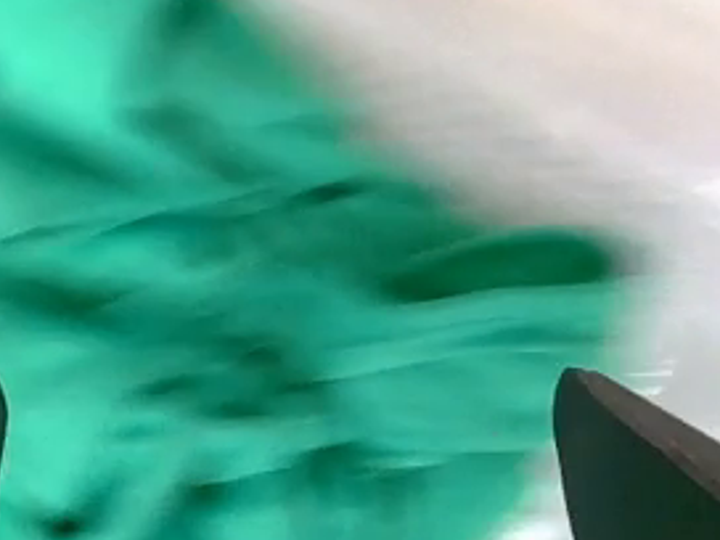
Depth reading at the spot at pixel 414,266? 11.4 inches
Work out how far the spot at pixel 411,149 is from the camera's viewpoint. 12.9 inches
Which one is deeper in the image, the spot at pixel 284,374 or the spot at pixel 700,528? the spot at pixel 284,374
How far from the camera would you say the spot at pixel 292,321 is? 11.3 inches
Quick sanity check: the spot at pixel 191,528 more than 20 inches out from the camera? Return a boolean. false
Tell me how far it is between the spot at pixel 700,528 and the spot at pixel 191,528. 8.3 inches
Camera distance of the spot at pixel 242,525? 11.4 inches
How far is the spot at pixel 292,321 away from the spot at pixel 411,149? 2.9 inches
